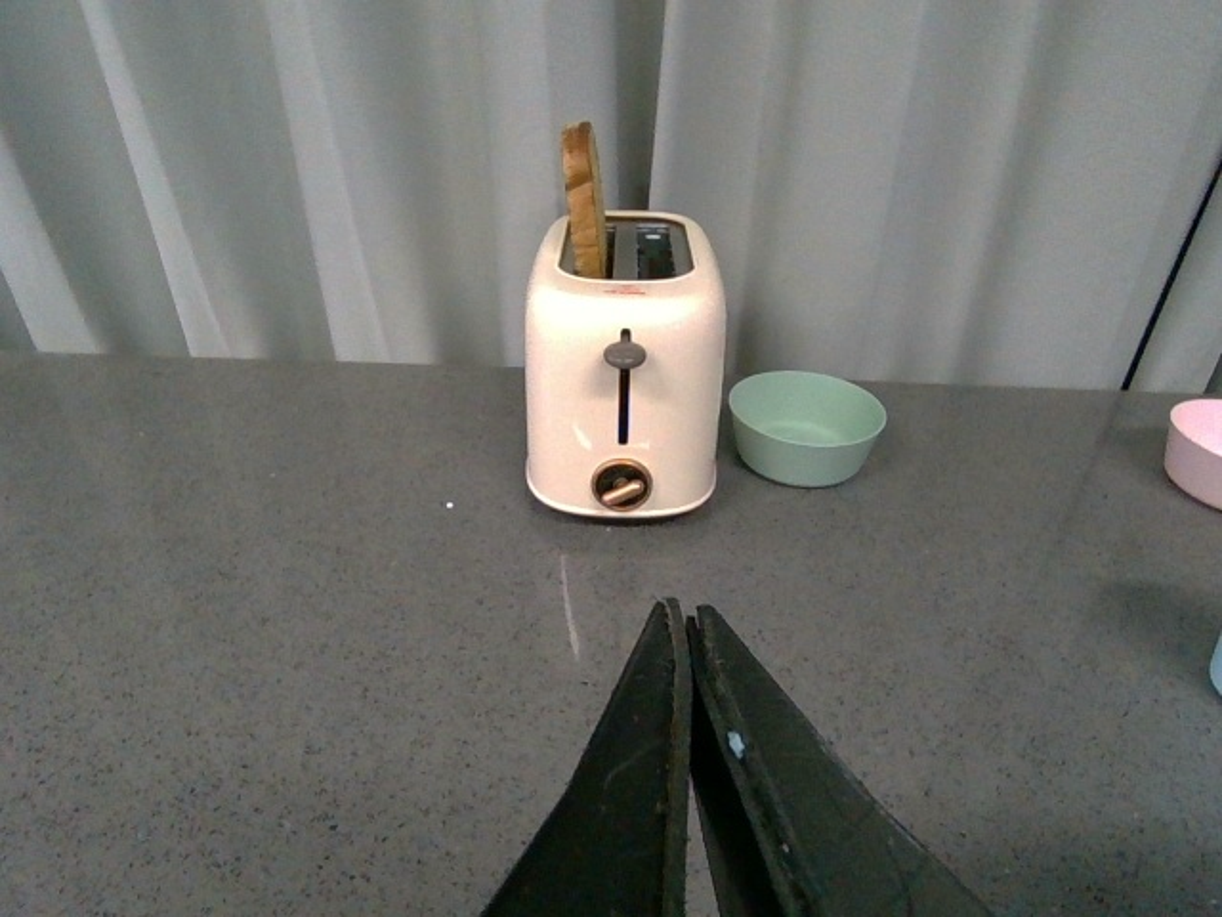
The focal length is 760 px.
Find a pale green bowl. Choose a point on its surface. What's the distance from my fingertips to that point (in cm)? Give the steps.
Where the fingertips would meet: pixel (677, 630), depth ≈ 10.2 cm
Pale green bowl: pixel (808, 449), depth ≈ 54.3 cm
Forward = object depth − fingertip depth = 54.3 − 10.2 = 44.1 cm
Right of the fingertips ≈ 13.2 cm
Down from the fingertips ≈ -3.5 cm
Distance = √(forward² + right² + down²) = √(44.1² + 13.2² + (-3.5)²) = 46.2 cm
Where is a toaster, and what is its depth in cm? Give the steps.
Location: (625, 348)
Edges: (526, 364), (722, 364)
Apparent span = 722 − 526 = 196 px
Actual span ≈ 12.2 cm
Distance from the camera = focal length × actual span ÷ apparent span = 760 × 12.2 ÷ 196 = 47.3 cm
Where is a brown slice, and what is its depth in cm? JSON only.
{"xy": [579, 153], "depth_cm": 47.3}
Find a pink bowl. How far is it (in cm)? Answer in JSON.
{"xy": [1194, 438], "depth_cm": 57.1}
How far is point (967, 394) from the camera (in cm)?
73.3
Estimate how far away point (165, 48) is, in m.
0.60
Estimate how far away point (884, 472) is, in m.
0.60
